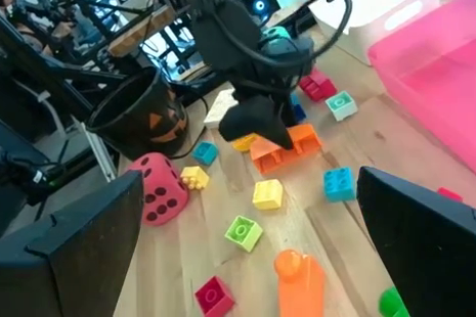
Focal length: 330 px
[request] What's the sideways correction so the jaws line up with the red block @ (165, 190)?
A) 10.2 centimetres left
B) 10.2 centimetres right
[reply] A)
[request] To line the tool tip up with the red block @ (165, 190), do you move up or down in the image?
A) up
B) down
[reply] B)
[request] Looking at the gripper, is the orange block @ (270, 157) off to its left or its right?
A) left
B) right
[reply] B)
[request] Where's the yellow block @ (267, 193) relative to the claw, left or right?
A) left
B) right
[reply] B)
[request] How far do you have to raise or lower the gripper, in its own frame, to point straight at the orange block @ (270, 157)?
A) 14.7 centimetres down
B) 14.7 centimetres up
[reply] A)
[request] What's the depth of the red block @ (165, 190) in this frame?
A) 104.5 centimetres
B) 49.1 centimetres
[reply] B)
